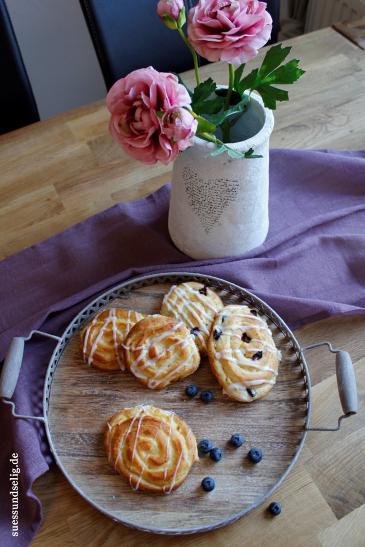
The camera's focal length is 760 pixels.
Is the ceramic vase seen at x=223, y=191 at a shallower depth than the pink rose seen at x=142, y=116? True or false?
False
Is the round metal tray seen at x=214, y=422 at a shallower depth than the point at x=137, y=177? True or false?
True
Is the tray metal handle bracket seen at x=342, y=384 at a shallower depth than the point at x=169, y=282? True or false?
True
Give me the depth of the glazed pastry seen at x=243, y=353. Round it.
92 centimeters
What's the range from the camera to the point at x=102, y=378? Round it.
94 centimeters
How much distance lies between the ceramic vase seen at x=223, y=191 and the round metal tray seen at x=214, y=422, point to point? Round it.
28 centimeters
